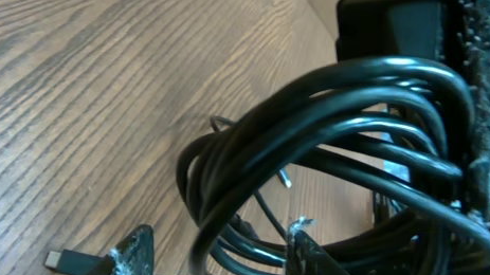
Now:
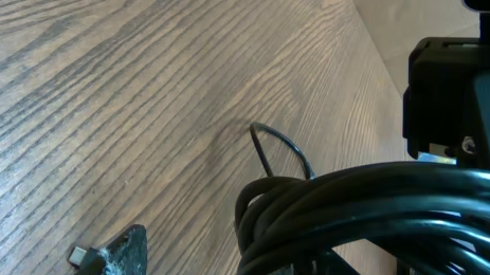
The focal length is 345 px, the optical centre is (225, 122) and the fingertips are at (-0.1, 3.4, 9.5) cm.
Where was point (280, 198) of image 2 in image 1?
[213, 151]
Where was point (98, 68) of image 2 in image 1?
[50, 81]
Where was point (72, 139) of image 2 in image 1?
[29, 152]
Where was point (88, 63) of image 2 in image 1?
[38, 78]
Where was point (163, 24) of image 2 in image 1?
[112, 34]
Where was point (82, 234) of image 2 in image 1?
[48, 242]
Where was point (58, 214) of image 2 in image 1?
[22, 225]
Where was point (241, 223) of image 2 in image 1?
[188, 194]
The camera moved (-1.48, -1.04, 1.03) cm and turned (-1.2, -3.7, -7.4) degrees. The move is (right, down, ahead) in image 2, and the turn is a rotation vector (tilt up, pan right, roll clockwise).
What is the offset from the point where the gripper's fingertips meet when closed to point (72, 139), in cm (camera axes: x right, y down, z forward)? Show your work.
In image 1: (29, 152)
Lens distortion: small
Without the rotation = (29, 152) rotated by (1.2, 3.7, 7.4) degrees = (56, 121)
Parallax in y = 121 - 139 = -18 px
Pixels from centre = 121 - 122 = -1 px
Depth = (focal length · move down - pixels from centre · move ahead) / parallax = (345 · (-1.04) - (-1) · 1.03) / (-18) = (-358.8 - (-1.03)) / (-18) = -357.77 / (-18) = 19.9 cm
Right of the camera = (x - centre x) · depth / focal length = (72 - 225) · 19.9 / 345 = -8.8 cm
Down from the camera = (y - centre y) · depth / focal length = (139 - 122) · 19.9 / 345 = 1.0 cm
Offset = (right, down, depth) - fingertips = (-8.8, 1.0, 19.9) - (-0.1, 3.4, 9.5) = (-8.7, -2.4, 10.4) cm
Would closing now pinch that exact spot? no
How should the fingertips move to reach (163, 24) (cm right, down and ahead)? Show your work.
In image 1: (112, 34)
Lens distortion: small
Without the rotation = (112, 34) rotated by (1.2, 3.7, 7.4) degrees = (148, 16)
Parallax in x = 148 - 163 = -15 px
Pixels from centre = 148 - 225 = -77 px
Depth = (focal length · move right - pixels from centre · move ahead) / parallax = (345 · (-1.48) - (-77) · 1.03) / (-15) = (-510.6 - (-79.31)) / (-15) = -431.29 / (-15) = 28.8 cm
Right of the camera = (x - centre x) · depth / focal length = (163 - 225) · 28.8 / 345 = -5.2 cm
Down from the camera = (y - centre y) · depth / focal length = (24 - 122) · 28.8 / 345 = -8.2 cm
Offset = (right, down, depth) - fingertips = (-5.2, -8.2, 28.8) - (-0.1, 3.4, 9.5) = (-5.1, -11.6, 19.3) cm
Would closing now pinch that exact spot? no
